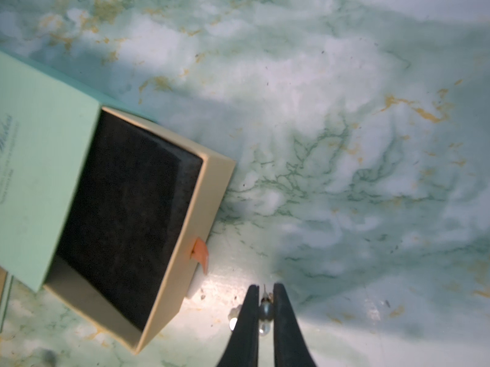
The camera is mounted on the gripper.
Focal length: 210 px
**how far left-right is the sleeve at pixel <26, 152> relative to the hand
Use inches.**
4.4 inches left

**Fingertips to the earring at pixel <265, 309>, what's the distance in inches?**
0.7 inches

**How far sideways must you move the gripper to be aligned with the drawer at pixel <208, 190> in inches?**
0.9 inches left

